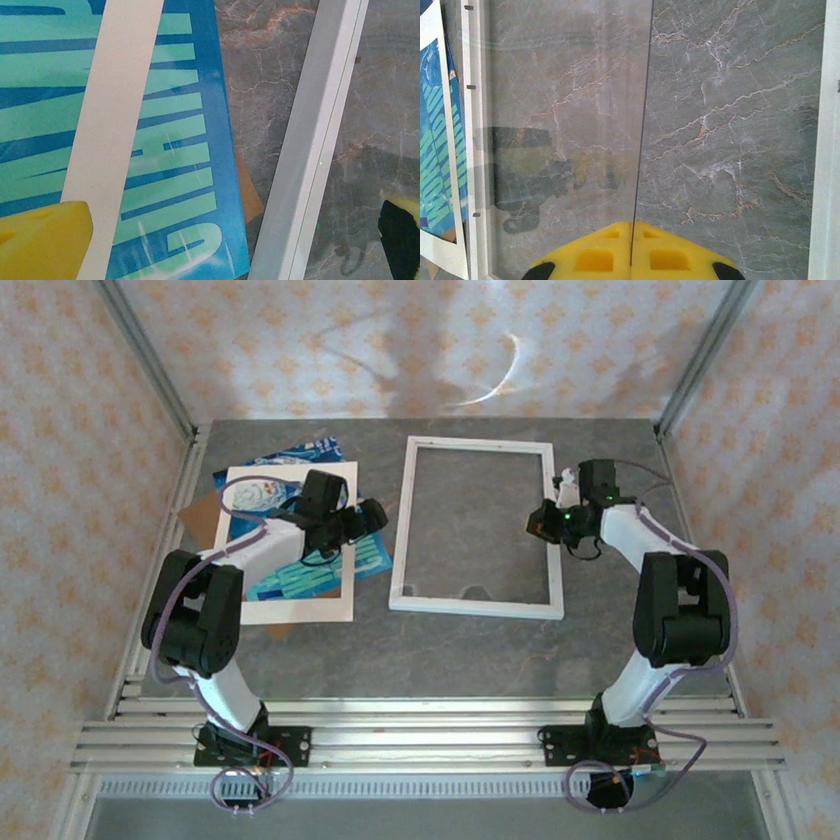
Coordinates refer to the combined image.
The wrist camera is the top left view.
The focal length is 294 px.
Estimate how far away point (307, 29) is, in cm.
19.5
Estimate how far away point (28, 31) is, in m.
0.118
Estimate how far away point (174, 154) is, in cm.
14.9
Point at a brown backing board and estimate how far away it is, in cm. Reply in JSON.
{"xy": [249, 199], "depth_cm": 17.4}
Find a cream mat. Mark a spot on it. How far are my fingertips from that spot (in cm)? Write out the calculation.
Where the fingertips would meet: at (234, 215), depth: about 9.4 cm
Cream mat: at (122, 76), depth: about 13.6 cm
Ahead = object depth - fingertip depth = 13.6 - 9.4 = 4.2 cm
Right of the fingertips: about -5.1 cm
Down from the fingertips: about -4.9 cm
Straight-line distance = sqrt(ahead^2 + right^2 + down^2) = sqrt(4.2^2 + (-5.1)^2 + (-4.9)^2) = 8.2 cm
